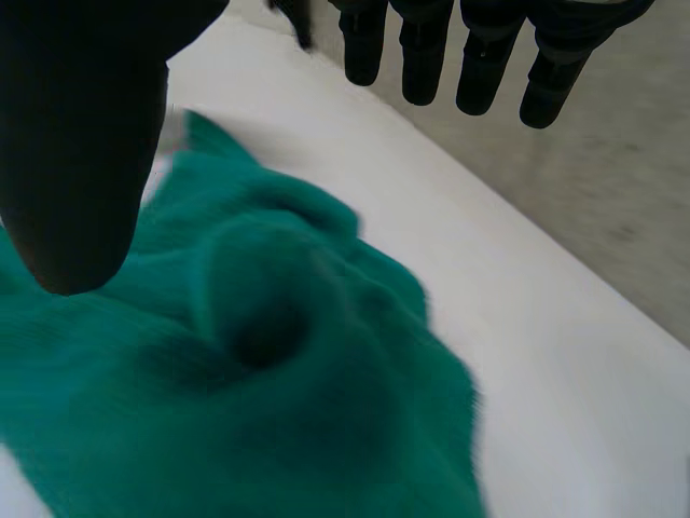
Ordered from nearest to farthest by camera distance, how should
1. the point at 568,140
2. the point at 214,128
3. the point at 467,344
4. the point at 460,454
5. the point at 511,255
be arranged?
the point at 460,454
the point at 467,344
the point at 214,128
the point at 511,255
the point at 568,140

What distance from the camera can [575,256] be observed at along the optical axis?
66.0 cm

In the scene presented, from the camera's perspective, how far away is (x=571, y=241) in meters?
0.66

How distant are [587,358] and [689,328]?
0.28m

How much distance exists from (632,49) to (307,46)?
617 millimetres

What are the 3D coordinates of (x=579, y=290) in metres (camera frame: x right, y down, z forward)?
(0.314, 0.047, 0.556)

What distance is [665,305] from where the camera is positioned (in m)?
0.59

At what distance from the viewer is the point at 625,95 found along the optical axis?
1.922ft

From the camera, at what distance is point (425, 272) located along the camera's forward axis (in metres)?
0.41

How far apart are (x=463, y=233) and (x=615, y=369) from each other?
215 mm

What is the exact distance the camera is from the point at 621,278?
2.044 feet

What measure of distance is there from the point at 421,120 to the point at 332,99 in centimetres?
19.8

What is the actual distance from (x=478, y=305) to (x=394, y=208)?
14.6 cm

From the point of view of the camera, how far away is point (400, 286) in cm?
36.1

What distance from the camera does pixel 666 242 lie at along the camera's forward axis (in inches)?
22.86

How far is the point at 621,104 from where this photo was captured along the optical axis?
0.59 meters

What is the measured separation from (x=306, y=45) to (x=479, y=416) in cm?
87.6

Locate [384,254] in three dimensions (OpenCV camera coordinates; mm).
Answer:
(41, -1, 401)

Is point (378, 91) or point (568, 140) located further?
point (378, 91)

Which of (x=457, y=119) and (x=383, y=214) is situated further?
(x=457, y=119)

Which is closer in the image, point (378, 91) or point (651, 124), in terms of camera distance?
point (651, 124)

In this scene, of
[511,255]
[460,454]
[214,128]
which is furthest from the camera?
[511,255]

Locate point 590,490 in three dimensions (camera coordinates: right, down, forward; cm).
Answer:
(17.2, 16.2, 29.0)
